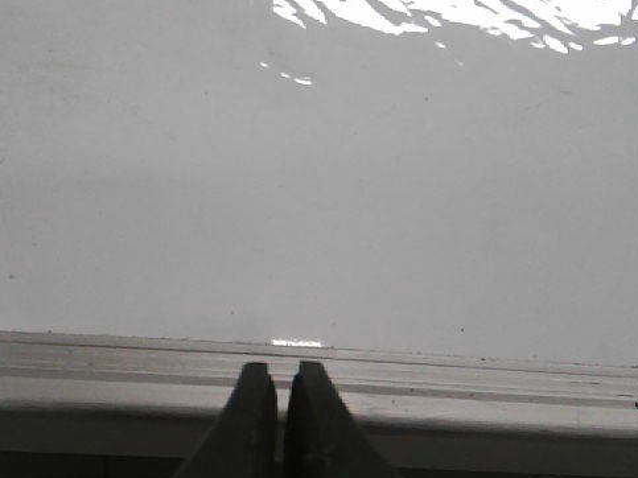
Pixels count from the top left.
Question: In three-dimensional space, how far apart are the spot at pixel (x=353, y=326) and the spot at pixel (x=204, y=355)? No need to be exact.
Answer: 43 millimeters.

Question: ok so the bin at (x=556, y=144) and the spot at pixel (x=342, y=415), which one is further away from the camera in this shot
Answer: I can't tell, because I don't see any bin.

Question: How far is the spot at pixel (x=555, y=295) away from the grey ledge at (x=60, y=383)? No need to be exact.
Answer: 141 millimeters.

